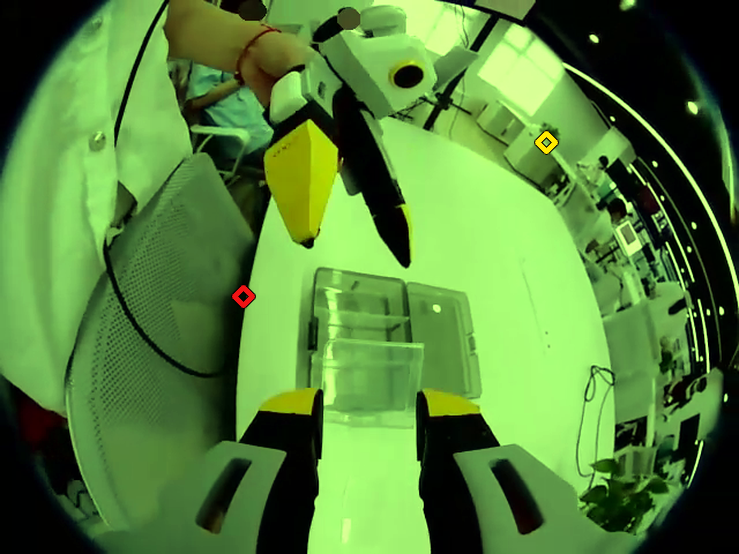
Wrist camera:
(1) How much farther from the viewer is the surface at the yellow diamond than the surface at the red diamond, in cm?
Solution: Approx. 226.6 cm.
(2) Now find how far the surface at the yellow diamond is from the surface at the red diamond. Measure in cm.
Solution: Approx. 425.8 cm.
